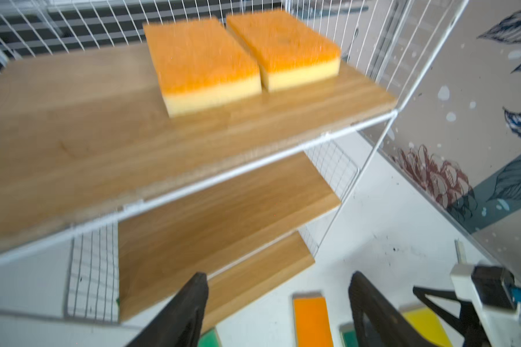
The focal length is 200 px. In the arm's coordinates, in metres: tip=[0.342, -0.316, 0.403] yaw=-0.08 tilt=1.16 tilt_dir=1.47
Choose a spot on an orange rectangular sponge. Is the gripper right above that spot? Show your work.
Orange rectangular sponge: at (207, 73)
Spot straight below the gripper: (267, 328)
Offset right in the picture ≈ -0.048 m
Offset up in the picture ≈ 0.113 m
Picture right, in the arm's axes = (cos(yaw), sin(yaw)) = (cos(-0.08), sin(-0.08)) = (0.997, -0.080)
Picture up, in the arm's axes = (-sin(yaw), cos(yaw)) = (0.080, 0.997)
Move = offset right × picture right + offset up × picture up = -0.048 × (0.997, -0.080) + 0.113 × (0.080, 0.997) = (-0.039, 0.117) m
Goal = tip + move = (0.342, -0.316) + (-0.039, 0.117) = (0.303, -0.199) m
Length of the move = √((-0.039)² + 0.117²) = 0.123 m
Lined up (within 0.02 m)? 0.123 ≥ 0.02, so no
